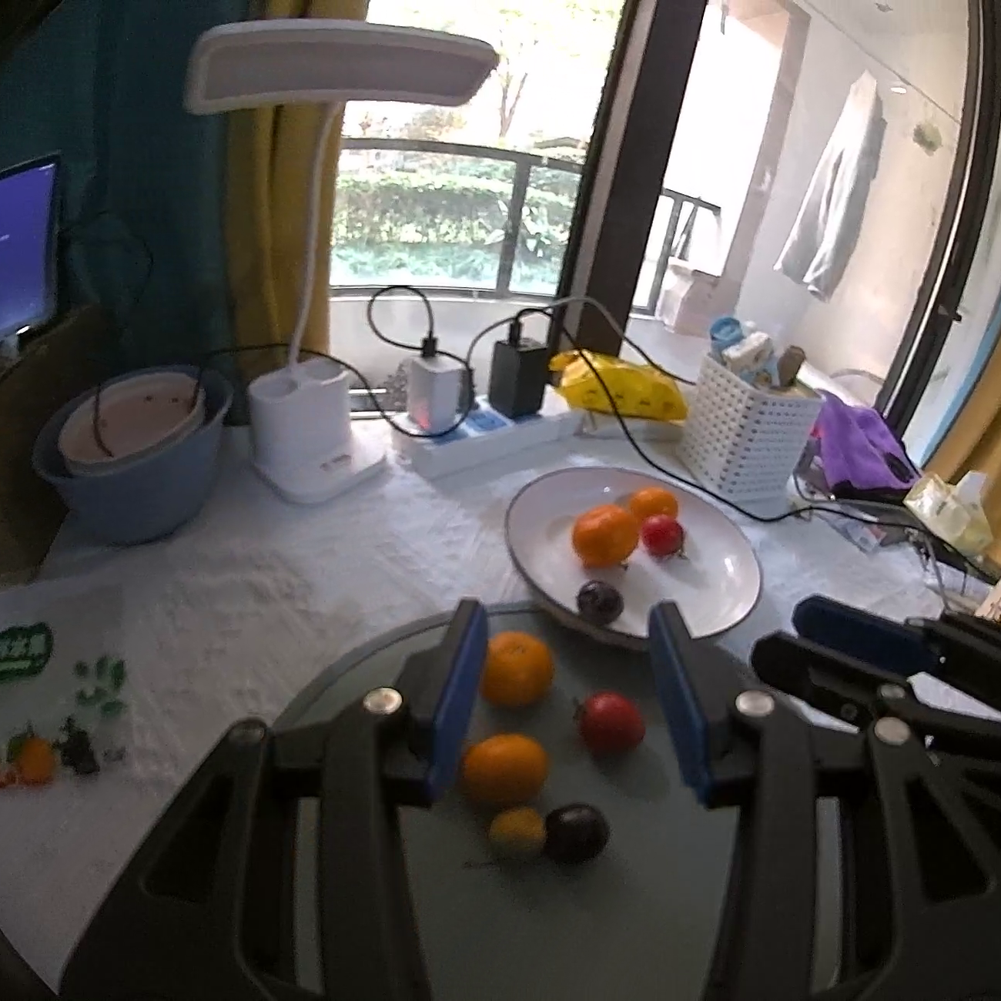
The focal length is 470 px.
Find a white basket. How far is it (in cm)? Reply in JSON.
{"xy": [749, 428], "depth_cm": 38.0}
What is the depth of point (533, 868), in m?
0.16
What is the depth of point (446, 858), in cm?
15.1
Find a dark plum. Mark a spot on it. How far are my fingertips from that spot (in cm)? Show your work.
Where the fingertips would meet: pixel (562, 621), depth ≈ 13.1 cm
Dark plum: pixel (600, 601), depth ≈ 25.9 cm
Ahead = object depth - fingertip depth = 25.9 - 13.1 = 12.8 cm
Right of the fingertips ≈ 2.1 cm
Down from the fingertips ≈ 2.3 cm
Distance = √(ahead² + right² + down²) = √(12.8² + 2.1² + 2.3²) = 13.2 cm
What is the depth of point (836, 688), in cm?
10.9
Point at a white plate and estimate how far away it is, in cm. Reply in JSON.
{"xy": [714, 601], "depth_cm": 30.1}
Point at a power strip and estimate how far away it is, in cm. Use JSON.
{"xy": [491, 440], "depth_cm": 39.8}
